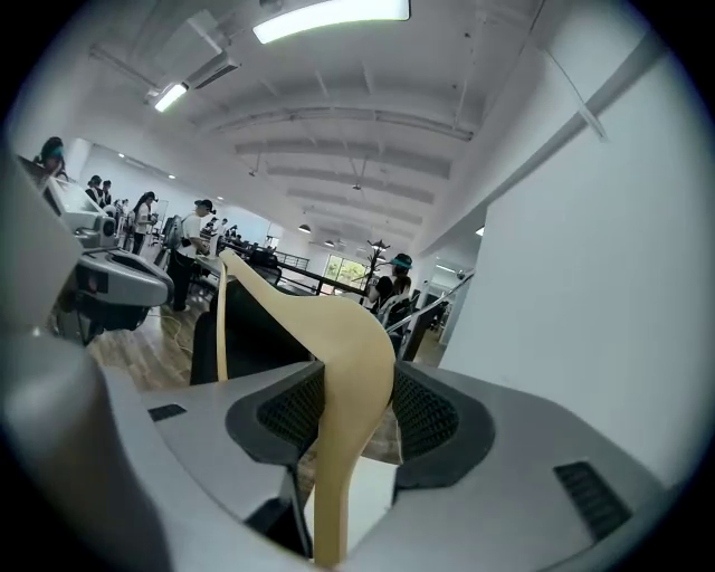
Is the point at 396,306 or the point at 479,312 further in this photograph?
the point at 396,306

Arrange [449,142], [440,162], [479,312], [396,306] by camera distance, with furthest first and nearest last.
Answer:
[440,162] > [449,142] > [396,306] > [479,312]

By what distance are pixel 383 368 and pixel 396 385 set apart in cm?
1.5

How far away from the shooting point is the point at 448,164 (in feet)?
8.634

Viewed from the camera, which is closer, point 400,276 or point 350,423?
point 350,423

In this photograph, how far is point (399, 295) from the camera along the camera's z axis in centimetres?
158.8

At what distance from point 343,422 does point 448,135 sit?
9.372 ft

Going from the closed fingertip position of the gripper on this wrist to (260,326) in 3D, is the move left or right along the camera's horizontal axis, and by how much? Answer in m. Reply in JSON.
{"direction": "left", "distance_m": 0.260}

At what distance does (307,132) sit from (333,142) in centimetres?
58.1

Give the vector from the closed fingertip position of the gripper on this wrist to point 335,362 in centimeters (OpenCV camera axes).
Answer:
(-0.9, 0.3, 0.1)

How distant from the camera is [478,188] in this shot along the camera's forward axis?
1301 millimetres

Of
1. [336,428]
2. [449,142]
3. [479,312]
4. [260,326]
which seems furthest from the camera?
[449,142]

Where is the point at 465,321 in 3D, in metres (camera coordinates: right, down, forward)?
(0.750, 0.294, 1.068)

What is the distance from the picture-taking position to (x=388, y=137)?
248.7 centimetres

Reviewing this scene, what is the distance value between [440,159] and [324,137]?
2.378m

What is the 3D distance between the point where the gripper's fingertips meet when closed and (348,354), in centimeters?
0.3

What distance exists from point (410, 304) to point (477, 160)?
1758 millimetres

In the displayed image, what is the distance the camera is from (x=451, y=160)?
8.086ft

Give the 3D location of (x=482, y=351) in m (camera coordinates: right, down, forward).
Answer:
(0.662, 0.386, 0.758)

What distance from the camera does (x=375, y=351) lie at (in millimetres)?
107

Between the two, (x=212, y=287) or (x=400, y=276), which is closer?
(x=400, y=276)

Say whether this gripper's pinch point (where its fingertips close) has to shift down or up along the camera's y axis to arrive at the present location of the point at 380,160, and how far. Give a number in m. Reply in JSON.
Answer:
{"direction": "up", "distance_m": 2.440}

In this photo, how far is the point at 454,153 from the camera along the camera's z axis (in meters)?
2.261

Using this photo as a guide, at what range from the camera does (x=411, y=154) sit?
2754mm

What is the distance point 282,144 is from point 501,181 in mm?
4599

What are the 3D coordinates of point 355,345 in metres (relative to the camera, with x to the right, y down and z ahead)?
(-0.002, 0.045, 0.110)

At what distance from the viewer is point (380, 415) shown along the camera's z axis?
0.097m
